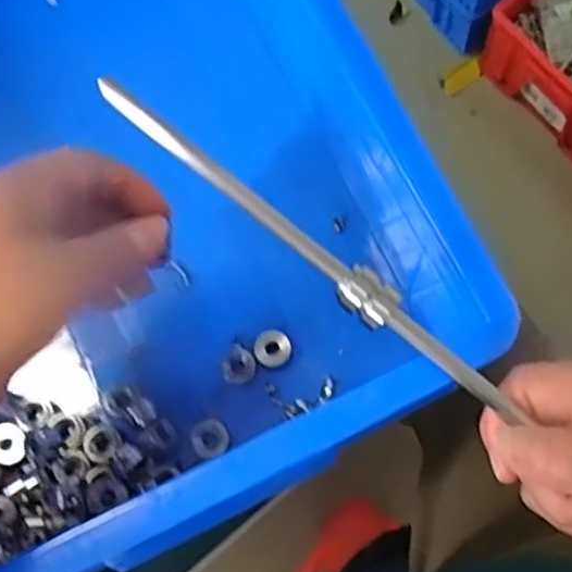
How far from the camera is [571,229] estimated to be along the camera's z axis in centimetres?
130.2

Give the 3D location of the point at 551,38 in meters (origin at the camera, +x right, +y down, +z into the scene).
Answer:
(0.451, -0.413, 1.247)

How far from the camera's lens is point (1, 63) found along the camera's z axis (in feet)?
1.68

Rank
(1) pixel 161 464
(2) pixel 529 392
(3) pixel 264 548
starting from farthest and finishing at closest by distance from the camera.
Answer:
(3) pixel 264 548
(1) pixel 161 464
(2) pixel 529 392

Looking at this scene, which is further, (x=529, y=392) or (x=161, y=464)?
(x=161, y=464)

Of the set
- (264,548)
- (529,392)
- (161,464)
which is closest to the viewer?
(529,392)

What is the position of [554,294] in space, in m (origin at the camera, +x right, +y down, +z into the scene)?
(0.496, 0.017, 1.323)

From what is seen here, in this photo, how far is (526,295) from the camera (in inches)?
52.89

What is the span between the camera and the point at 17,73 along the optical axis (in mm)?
515

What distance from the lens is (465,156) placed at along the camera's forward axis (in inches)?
53.40

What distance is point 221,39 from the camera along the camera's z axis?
50.3 centimetres

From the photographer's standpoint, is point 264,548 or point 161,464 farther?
point 264,548

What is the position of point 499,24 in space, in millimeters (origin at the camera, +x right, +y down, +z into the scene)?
(361, -433, 1248)

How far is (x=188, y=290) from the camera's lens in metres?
0.43

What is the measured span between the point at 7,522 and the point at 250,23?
0.34 m

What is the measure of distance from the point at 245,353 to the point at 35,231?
0.14 metres

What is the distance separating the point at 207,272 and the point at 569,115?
3.219 ft

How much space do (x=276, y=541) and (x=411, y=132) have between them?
0.76 meters

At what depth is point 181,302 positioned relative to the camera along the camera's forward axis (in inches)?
16.82

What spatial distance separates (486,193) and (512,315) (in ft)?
3.62

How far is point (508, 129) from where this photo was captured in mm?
1318

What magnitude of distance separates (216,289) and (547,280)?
1.04m

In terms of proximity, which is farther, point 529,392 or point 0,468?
point 0,468
